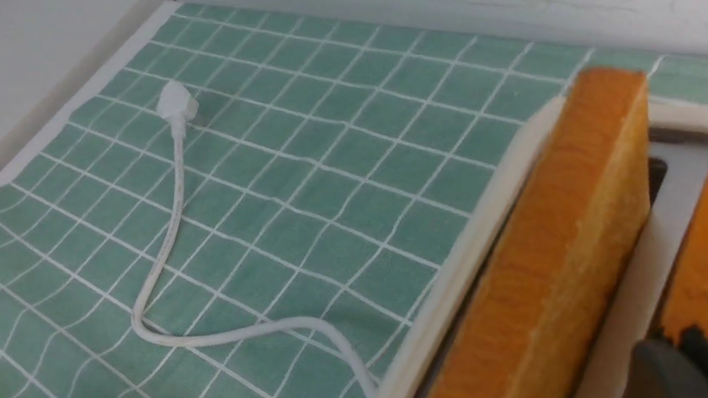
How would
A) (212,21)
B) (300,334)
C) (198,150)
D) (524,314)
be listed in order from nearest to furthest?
(524,314)
(300,334)
(198,150)
(212,21)

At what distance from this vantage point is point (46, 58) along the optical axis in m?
0.95

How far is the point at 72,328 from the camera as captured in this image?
0.58m

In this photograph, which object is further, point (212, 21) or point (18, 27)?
point (18, 27)

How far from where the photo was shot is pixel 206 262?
568 mm

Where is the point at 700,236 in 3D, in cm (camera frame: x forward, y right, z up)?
(14.4, 6.6, -0.7)

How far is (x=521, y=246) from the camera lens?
17.3cm

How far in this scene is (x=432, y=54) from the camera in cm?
61.9

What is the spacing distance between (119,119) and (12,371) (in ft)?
0.93

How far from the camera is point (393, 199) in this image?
527 millimetres

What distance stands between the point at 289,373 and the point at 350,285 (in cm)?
6.8

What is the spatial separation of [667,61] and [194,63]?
0.46 metres

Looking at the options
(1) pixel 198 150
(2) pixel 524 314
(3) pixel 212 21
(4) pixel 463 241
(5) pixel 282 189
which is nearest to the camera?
(2) pixel 524 314

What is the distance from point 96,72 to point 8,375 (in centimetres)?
39.5

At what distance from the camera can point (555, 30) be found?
56.4cm

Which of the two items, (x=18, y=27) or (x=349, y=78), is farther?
(x=18, y=27)

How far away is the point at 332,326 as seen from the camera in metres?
0.44

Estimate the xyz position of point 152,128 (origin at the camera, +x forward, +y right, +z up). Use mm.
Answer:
(732, -190, 67)

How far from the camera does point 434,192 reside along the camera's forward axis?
0.51 m

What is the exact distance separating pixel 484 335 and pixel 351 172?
406mm

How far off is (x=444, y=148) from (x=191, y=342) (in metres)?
0.22

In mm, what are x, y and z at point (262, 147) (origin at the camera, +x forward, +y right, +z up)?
(633, -76, 42)

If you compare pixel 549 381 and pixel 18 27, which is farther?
pixel 18 27
